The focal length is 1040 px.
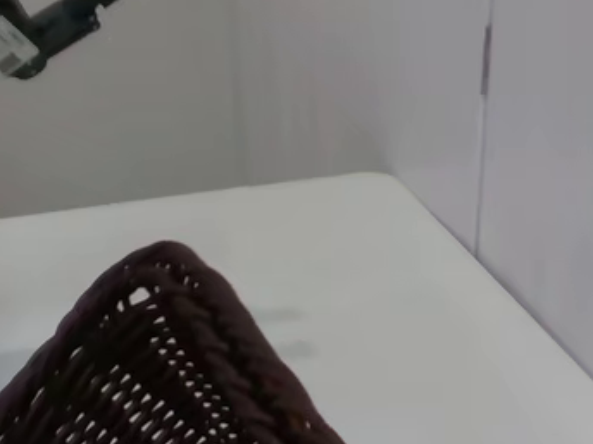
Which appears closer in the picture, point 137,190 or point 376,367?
point 376,367

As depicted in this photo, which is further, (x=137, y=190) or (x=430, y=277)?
(x=137, y=190)

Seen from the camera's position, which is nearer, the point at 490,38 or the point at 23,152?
the point at 490,38

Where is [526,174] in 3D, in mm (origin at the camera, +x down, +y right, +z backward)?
(-28, 140, -653)

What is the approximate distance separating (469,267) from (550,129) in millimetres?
169

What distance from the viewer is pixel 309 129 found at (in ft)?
3.754

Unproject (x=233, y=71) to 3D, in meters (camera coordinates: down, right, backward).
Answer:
(-0.192, -0.081, -1.343)

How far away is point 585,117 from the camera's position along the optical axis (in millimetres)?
574

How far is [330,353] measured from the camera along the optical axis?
66.0 cm

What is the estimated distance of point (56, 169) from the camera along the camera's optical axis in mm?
1366

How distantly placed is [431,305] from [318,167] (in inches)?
17.39

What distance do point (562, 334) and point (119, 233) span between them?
36.7cm

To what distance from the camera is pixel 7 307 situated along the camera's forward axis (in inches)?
28.92

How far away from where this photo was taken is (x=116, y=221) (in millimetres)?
865

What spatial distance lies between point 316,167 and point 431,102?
362mm

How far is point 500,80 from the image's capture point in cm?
66.8

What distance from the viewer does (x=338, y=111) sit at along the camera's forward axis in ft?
3.357

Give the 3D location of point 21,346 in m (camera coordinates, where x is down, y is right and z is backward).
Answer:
(0.083, -0.183, -0.684)

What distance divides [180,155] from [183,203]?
50.9 centimetres

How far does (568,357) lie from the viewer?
0.640 m

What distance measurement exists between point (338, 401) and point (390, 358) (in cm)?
5.7
